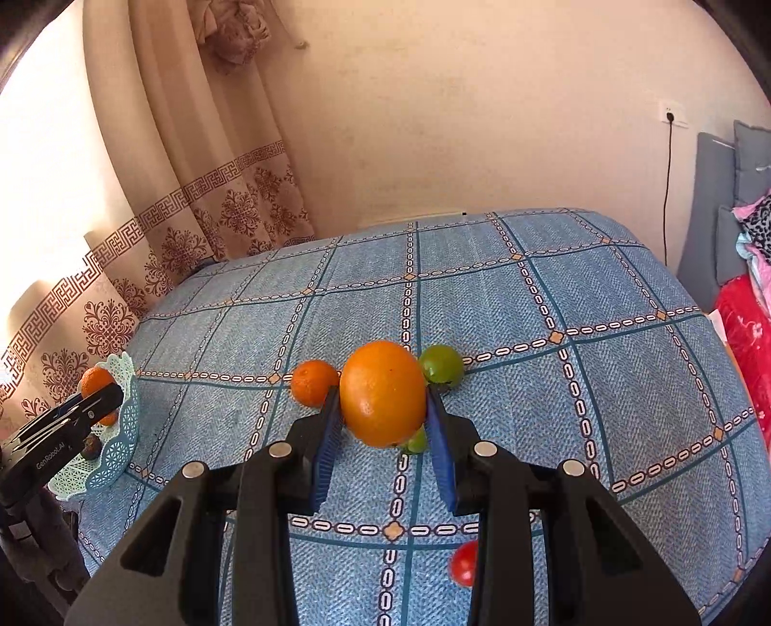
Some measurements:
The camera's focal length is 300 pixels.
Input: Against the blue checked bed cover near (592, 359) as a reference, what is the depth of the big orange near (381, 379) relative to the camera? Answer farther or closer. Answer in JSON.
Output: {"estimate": "closer"}
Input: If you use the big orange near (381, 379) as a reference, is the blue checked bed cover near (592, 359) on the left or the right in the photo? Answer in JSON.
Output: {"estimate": "right"}
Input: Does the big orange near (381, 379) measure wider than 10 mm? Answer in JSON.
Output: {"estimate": true}
